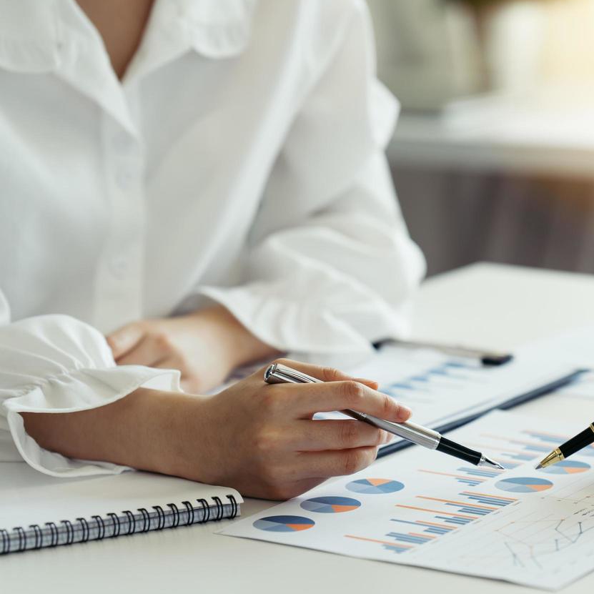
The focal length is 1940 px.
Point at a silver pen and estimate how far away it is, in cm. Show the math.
Location: (391, 426)
Edge pixels: (267, 369), (502, 468)
Size in pixels = sqrt((502 - 267)^2 + (468 - 369)^2) = 255 px
Real size: about 13.5 cm
Depth = focal length * real size / size in pixels = 1940 * 13.5 / 255 = 102.7 cm
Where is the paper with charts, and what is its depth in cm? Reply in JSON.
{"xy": [510, 504], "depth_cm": 101.3}
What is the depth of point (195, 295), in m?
1.329
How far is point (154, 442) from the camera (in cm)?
106.1
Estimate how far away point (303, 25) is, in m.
1.326
